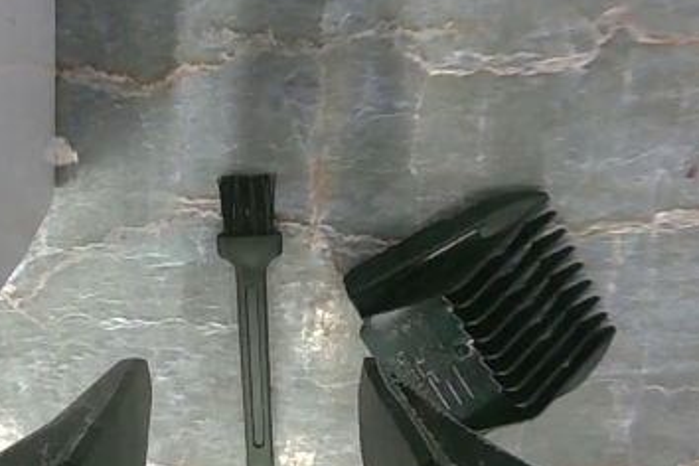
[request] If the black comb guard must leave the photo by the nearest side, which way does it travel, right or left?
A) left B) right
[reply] B
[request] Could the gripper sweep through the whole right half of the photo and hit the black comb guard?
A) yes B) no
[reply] A
